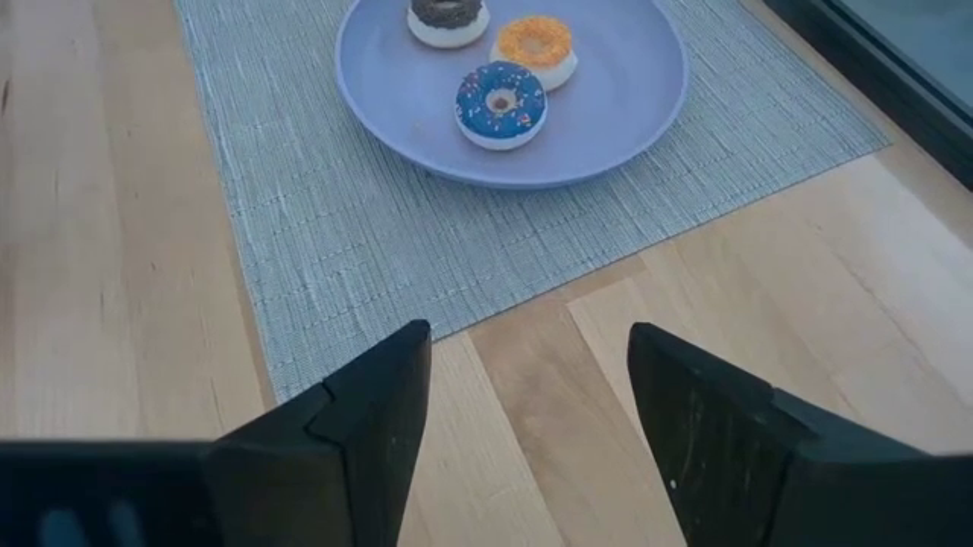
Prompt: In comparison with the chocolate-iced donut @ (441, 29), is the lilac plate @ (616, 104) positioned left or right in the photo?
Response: Right.

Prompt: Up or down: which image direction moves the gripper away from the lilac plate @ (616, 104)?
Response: Down.

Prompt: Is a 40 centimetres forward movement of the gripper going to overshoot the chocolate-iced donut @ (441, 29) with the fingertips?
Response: Yep.

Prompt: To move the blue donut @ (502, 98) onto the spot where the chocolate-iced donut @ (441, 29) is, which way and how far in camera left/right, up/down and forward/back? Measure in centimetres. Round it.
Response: 4 centimetres to the left, then 5 centimetres up, then 3 centimetres forward.

